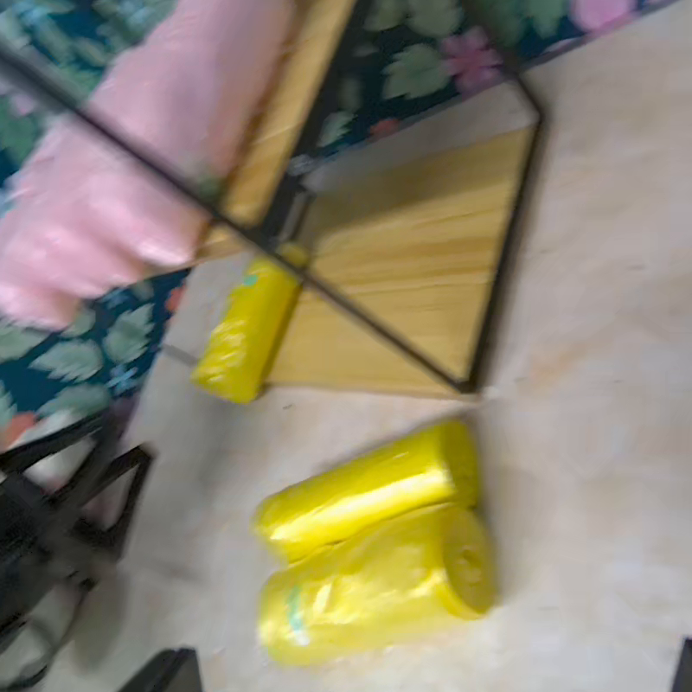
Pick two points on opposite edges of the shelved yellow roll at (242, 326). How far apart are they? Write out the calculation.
Real span ≈ 5.2 cm
Edge pixels: (222, 317), (280, 344)
Span in pixels = √((280 − 222)² + (344 − 317)²) = 64 px
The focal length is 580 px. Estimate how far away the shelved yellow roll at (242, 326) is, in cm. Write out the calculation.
Distance from the camera = focal length × real span ÷ span in pixels = 580 × 5.2 ÷ 64 = 47.1 cm
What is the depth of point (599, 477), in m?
0.290
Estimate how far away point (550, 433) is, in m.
0.318
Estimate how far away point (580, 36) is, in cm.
48.3
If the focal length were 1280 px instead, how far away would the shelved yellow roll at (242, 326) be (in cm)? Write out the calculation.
Distance from the camera = focal length × real span ÷ span in pixels = 1280 × 5.2 ÷ 64 = 104.0 cm
